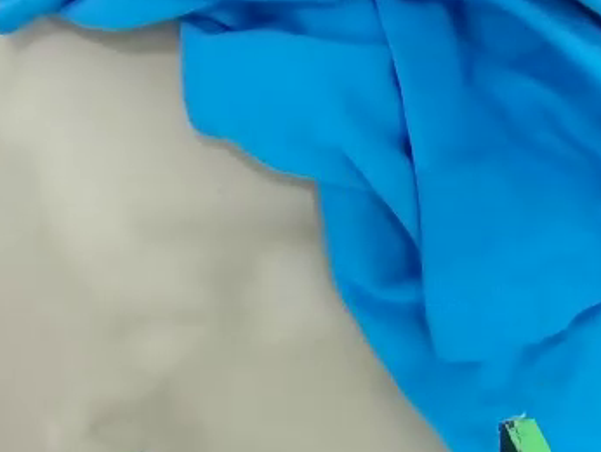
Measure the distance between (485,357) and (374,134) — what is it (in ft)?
0.283

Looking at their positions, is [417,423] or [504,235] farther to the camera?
[417,423]

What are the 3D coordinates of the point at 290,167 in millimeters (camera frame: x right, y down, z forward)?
(-3, -19, 199)

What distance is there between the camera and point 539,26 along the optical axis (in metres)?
0.173

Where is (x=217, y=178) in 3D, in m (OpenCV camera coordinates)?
(-0.033, -0.019, 0.247)

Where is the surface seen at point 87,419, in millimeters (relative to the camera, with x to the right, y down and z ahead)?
(-93, 82, 252)

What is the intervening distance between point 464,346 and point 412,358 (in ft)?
0.080

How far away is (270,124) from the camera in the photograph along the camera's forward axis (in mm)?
196

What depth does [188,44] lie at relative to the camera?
20.4 centimetres

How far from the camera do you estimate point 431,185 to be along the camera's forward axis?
0.632 ft

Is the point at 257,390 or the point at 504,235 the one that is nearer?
the point at 504,235

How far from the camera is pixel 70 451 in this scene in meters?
0.253

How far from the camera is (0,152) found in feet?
0.815

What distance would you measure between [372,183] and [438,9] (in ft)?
0.201

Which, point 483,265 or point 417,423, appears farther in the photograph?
point 417,423

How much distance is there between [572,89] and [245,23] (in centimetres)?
11.0

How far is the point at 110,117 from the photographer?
9.72 inches

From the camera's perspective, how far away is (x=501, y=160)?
20.2cm

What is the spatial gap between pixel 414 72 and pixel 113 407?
180 millimetres

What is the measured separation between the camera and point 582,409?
0.228 meters

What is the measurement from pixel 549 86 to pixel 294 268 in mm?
119
